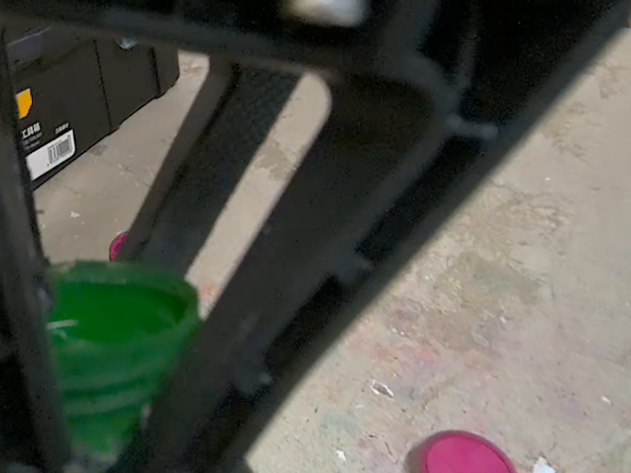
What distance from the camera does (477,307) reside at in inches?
14.77

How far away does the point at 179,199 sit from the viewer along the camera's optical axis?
0.10 metres

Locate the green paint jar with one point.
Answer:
(123, 329)

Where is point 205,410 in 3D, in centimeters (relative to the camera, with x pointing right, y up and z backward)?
(-1.1, -1.6, -6.7)

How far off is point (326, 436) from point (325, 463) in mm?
12

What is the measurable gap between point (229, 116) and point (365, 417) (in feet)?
0.79

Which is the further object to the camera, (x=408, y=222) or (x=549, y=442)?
(x=549, y=442)

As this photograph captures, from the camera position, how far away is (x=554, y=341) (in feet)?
1.18

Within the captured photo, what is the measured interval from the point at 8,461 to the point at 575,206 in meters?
0.42

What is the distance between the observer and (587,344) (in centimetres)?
35.9

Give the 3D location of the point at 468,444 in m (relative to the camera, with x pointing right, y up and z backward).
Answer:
(0.052, -0.072, -0.301)

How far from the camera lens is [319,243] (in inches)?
2.46

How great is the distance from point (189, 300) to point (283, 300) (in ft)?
0.09

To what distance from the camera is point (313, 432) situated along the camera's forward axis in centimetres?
31.3

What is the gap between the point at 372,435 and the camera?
0.31m

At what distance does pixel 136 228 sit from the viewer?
4.08 inches
